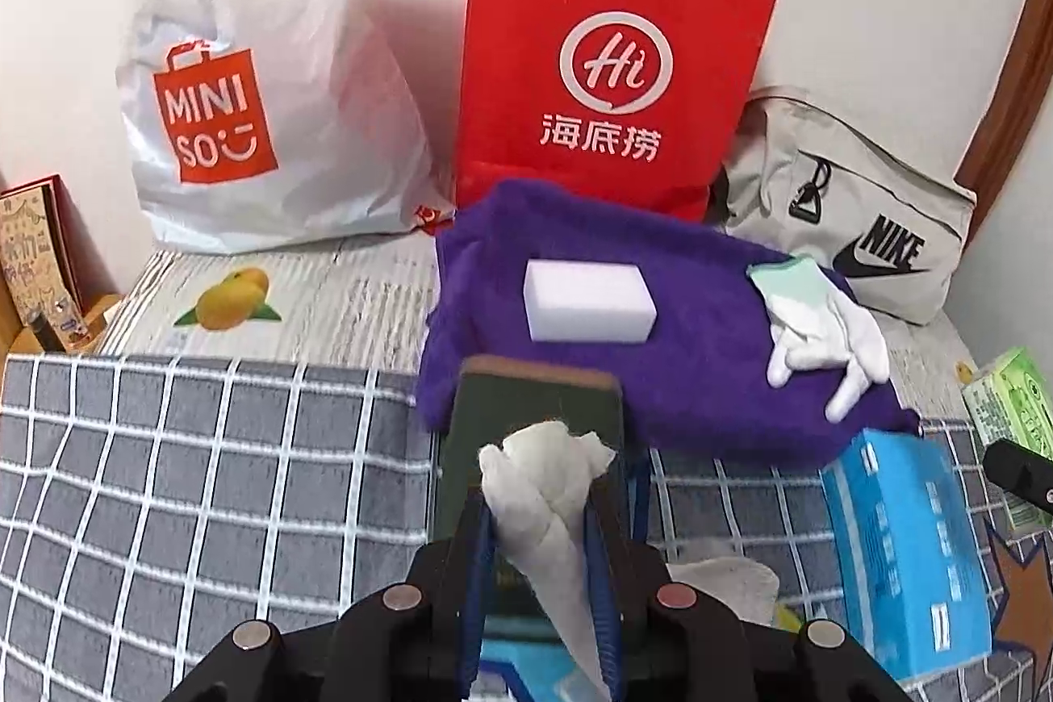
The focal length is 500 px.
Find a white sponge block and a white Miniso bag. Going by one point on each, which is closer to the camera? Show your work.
White sponge block: at (588, 302), depth ≈ 30.8 cm
White Miniso bag: at (253, 81), depth ≈ 21.9 cm
Compare the depths: 21.9 < 30.8
Closer to the camera: white Miniso bag
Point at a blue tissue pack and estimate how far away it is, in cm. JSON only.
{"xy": [907, 543], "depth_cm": 20.5}
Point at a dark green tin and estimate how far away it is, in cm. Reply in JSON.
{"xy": [536, 404], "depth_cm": 22.0}
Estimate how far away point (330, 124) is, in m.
0.263
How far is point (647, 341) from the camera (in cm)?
33.9
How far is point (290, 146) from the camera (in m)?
0.264
